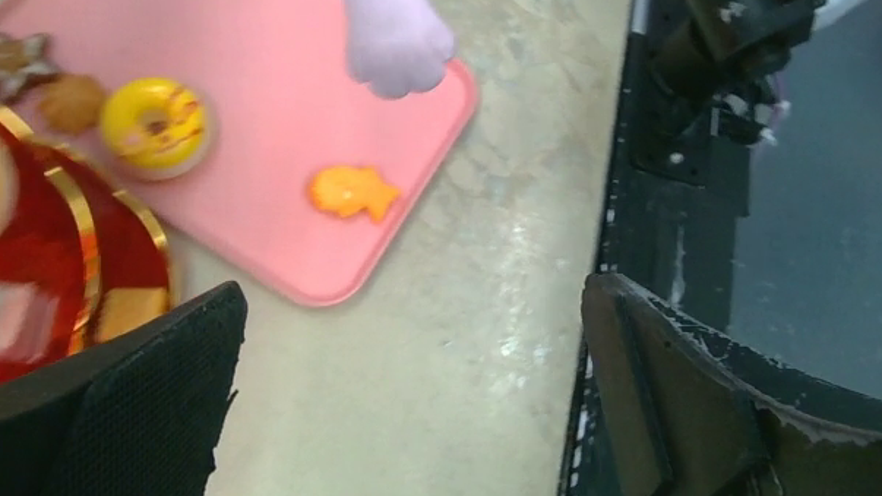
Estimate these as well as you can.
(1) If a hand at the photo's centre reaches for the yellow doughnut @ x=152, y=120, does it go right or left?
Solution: left
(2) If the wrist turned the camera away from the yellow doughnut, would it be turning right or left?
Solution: right
